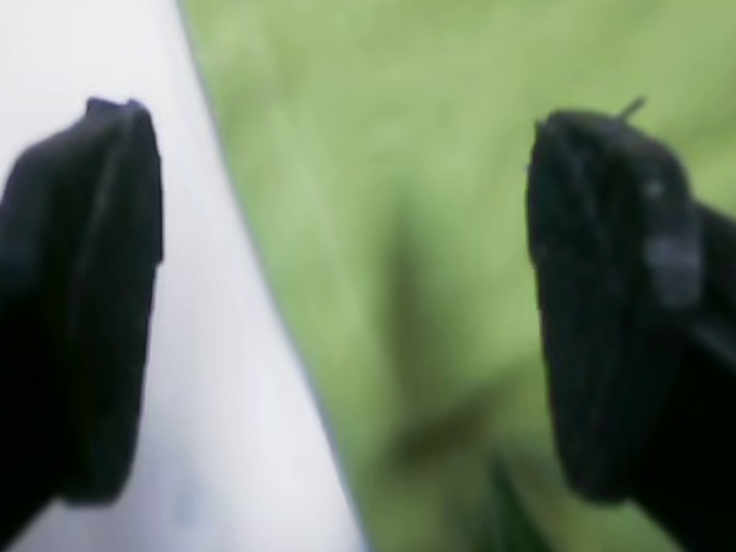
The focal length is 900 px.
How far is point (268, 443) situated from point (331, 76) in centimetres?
8.5

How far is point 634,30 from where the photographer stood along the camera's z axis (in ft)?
0.728

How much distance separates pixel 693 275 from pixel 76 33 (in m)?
0.178

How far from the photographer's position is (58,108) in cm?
20.7

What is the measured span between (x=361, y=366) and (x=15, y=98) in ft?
0.333

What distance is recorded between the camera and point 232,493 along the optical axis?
191mm

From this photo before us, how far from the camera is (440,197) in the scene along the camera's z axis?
8.14 inches

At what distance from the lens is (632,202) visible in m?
0.078

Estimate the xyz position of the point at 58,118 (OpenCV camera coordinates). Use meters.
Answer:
(-0.072, -0.037, 0.206)

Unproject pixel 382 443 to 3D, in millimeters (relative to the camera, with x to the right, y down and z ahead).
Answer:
(3, 36, 194)

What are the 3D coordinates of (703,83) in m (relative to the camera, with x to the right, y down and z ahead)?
(0.083, -0.048, 0.221)

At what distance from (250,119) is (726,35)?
121 mm

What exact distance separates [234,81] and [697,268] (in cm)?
15.6

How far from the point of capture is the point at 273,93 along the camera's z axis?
0.210m

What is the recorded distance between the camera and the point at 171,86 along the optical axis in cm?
21.1

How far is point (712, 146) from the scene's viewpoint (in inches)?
8.59

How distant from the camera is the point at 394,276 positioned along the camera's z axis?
0.203m

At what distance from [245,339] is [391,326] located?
0.106 ft
